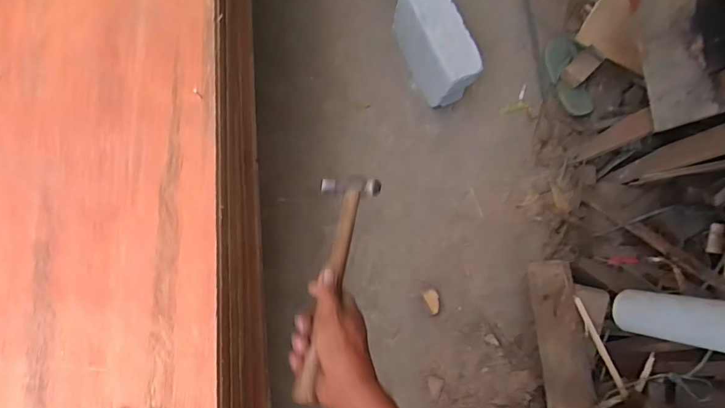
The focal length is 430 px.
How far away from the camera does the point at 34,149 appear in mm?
494

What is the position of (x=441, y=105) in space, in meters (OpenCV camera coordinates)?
(0.215, -0.273, 1.230)

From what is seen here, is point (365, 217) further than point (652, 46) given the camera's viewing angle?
Yes

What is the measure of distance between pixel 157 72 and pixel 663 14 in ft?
3.120

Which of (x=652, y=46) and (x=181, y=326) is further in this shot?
(x=652, y=46)

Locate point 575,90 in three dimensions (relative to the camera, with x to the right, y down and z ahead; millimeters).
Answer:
(601, -323, 1295)

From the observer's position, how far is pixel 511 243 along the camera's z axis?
1175 millimetres

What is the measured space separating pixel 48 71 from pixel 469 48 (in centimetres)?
88.6

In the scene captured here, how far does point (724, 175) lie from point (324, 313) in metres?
0.916

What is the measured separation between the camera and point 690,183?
971mm

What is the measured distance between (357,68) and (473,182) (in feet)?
1.520

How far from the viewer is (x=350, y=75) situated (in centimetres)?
124.5

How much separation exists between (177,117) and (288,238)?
66.0 centimetres

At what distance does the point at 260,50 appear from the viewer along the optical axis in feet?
3.953

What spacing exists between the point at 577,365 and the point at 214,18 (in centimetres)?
91.7

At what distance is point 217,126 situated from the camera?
21.62 inches

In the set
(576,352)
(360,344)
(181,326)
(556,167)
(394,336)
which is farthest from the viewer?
(556,167)

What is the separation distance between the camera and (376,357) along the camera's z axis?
108.0 cm

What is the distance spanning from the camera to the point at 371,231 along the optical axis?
3.879 feet

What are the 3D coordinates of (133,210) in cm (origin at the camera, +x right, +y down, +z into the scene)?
(-28.2, 0.8, 50.4)

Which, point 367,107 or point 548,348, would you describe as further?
point 367,107

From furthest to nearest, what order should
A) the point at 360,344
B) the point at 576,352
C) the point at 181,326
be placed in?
the point at 576,352
the point at 181,326
the point at 360,344

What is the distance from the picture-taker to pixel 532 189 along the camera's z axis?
121.2 centimetres
